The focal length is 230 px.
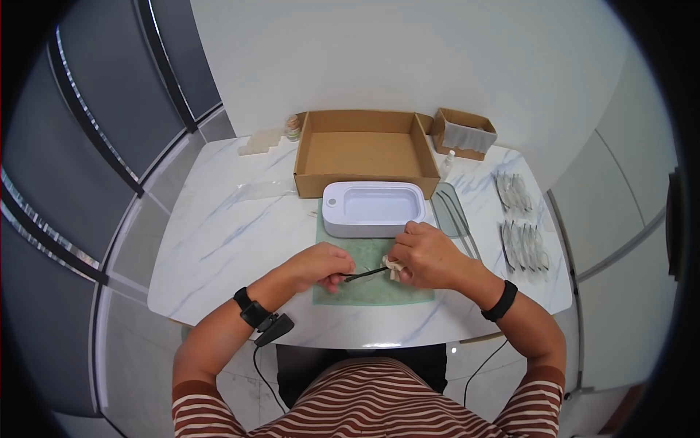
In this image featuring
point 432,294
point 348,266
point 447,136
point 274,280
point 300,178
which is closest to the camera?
point 274,280

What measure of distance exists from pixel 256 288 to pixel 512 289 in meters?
0.388

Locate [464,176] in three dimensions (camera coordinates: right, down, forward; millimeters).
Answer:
(355, -134, 568)

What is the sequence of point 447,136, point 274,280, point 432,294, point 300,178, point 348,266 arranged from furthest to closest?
point 447,136 → point 300,178 → point 432,294 → point 348,266 → point 274,280

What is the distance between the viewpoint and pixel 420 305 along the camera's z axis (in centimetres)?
40.6

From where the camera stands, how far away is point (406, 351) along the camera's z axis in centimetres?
47.6

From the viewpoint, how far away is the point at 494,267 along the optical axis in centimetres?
44.2

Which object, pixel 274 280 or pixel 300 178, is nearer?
pixel 274 280

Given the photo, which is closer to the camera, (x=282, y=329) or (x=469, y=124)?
(x=282, y=329)

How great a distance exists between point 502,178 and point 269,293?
2.212 ft

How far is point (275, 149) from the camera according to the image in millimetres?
639

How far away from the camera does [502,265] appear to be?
440mm

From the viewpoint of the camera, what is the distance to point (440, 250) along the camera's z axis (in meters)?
0.313

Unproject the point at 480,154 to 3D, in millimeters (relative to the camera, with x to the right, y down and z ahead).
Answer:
(429, -212, 573)

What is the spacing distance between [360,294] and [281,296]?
16.5 centimetres

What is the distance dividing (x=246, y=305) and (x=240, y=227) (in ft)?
0.845

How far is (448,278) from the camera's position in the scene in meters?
0.298

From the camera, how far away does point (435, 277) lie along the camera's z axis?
0.305 m

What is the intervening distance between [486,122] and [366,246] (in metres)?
0.543

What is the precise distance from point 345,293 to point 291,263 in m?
0.146

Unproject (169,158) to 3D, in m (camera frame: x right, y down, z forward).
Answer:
(-1.986, -0.759, 1.961)

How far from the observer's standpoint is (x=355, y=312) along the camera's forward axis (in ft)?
1.314

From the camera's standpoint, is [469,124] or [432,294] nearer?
[432,294]
